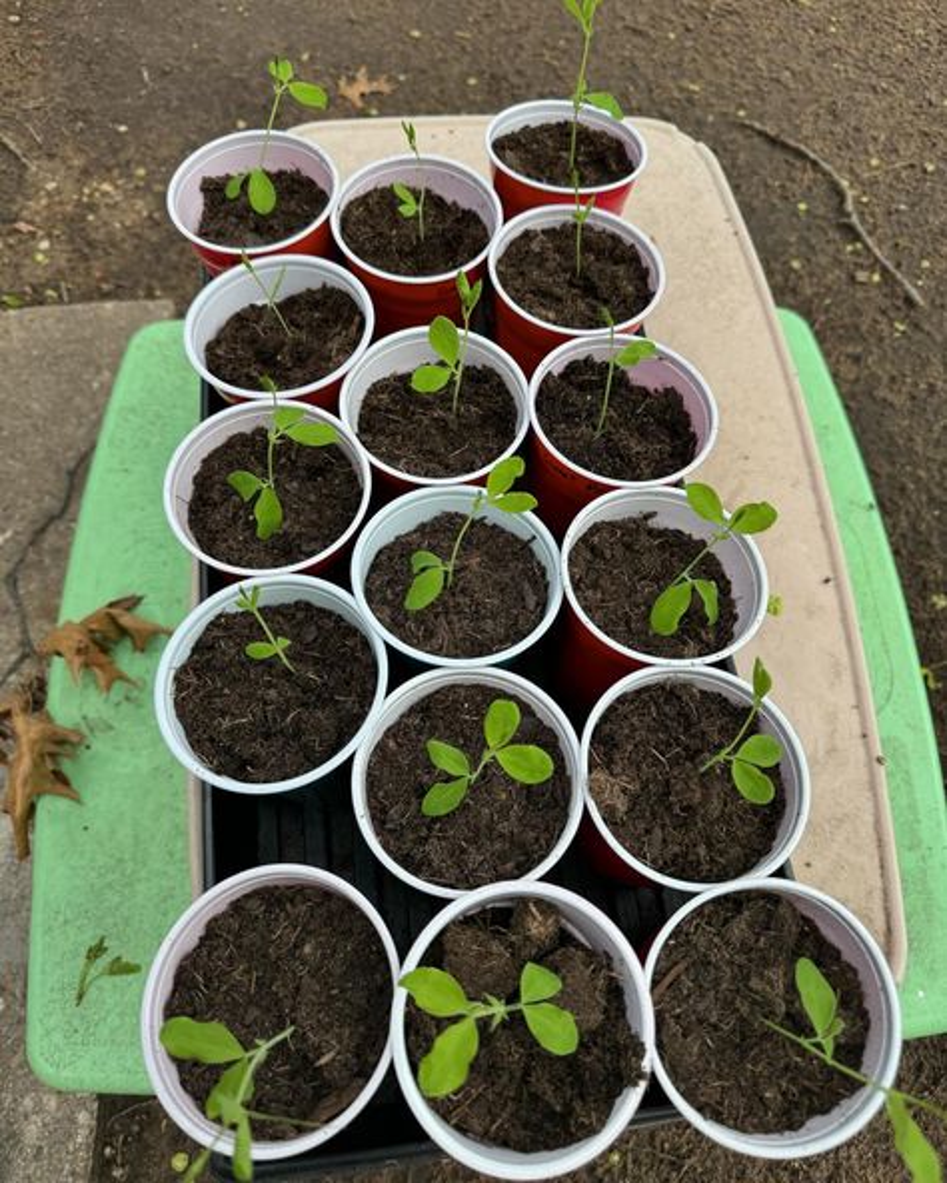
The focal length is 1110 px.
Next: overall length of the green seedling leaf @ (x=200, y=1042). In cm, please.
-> 2.6 cm
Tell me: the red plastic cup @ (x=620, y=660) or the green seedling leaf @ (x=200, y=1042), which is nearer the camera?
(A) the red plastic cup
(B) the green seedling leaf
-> B
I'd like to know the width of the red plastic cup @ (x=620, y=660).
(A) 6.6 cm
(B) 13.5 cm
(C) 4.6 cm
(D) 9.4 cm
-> D
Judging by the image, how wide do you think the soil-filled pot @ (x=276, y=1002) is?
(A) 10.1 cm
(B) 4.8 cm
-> A
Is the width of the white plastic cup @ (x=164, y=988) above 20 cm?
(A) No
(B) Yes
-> A
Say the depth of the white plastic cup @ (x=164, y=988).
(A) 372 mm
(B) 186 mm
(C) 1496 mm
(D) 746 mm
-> A
